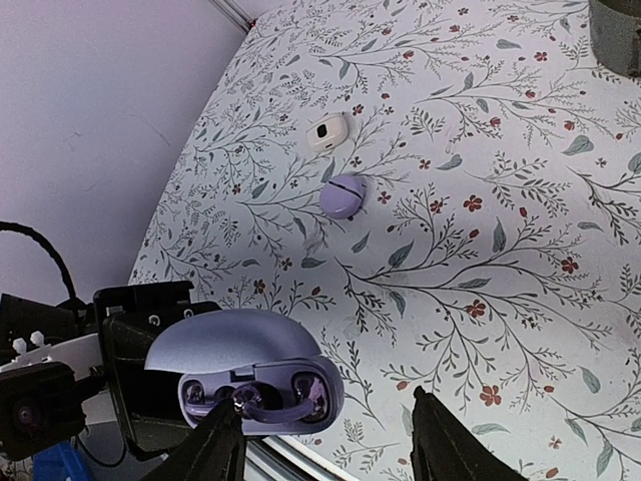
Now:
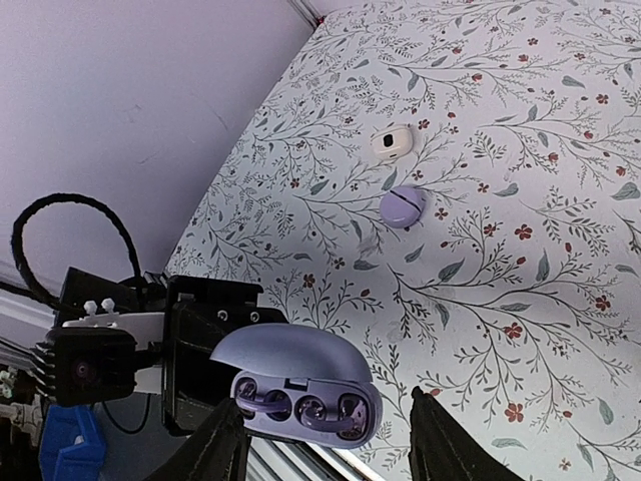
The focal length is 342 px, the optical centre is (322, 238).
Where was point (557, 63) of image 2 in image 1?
[490, 28]
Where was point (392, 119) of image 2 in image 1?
[326, 110]
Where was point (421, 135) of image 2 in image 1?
[356, 121]
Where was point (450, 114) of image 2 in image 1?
[383, 95]
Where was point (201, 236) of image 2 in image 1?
[154, 257]
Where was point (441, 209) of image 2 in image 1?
[383, 193]
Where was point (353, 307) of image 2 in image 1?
[305, 307]
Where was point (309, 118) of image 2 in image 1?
[246, 122]
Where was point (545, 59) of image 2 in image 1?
[477, 26]
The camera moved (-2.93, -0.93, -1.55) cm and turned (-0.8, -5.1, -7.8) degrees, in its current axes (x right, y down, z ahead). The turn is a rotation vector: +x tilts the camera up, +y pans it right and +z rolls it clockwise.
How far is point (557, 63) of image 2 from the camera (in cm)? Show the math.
Same point in image 1: (490, 28)
Lens distortion: too large to triangulate
Estimated depth ≈ 32.7 cm
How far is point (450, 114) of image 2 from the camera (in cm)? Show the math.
Same point in image 1: (383, 95)
Lens distortion: too large to triangulate
Estimated depth ≈ 39.6 cm
